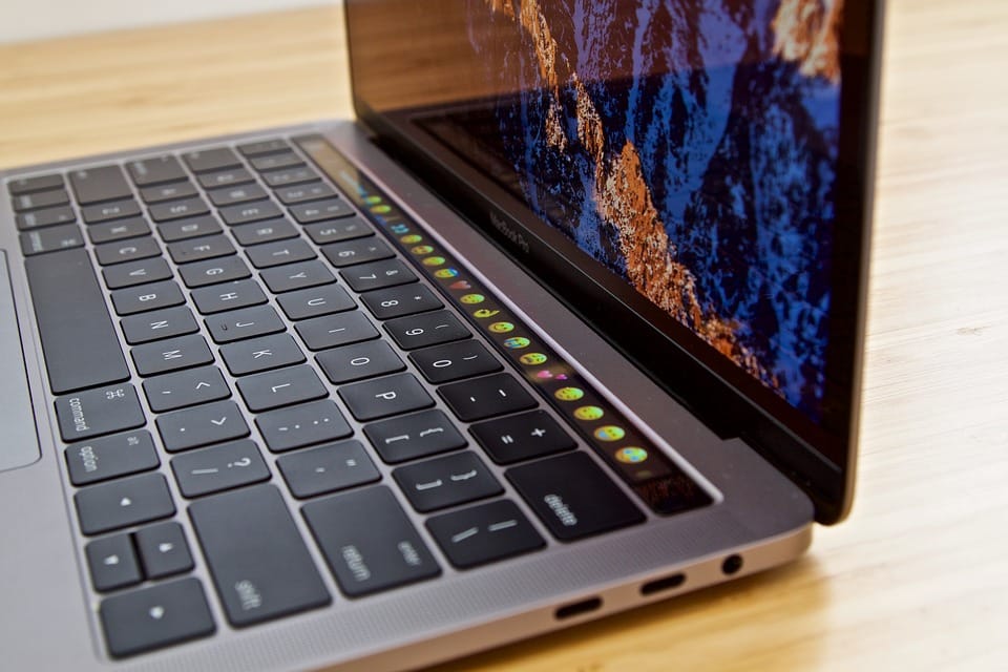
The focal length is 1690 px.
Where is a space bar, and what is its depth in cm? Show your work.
Pixel: (74, 322)
Edge pixels: (51, 252), (93, 385)
Apparent size = sqrt((93 - 51)**2 + (385 - 252)**2) = 139 px
Real size ~ 3.4 cm
Distance = focal length * real size / apparent size = 1690 * 3.4 / 139 = 41.3 cm
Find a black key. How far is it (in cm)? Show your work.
Pixel: (256, 555)
Edge pixels: (217, 495), (293, 612)
Apparent size = sqrt((293 - 217)**2 + (612 - 495)**2) = 140 px
Real size ~ 2.6 cm
Distance = focal length * real size / apparent size = 1690 * 2.6 / 140 = 31.4 cm
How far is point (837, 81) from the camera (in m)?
0.294
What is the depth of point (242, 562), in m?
0.312
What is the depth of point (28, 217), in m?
0.496
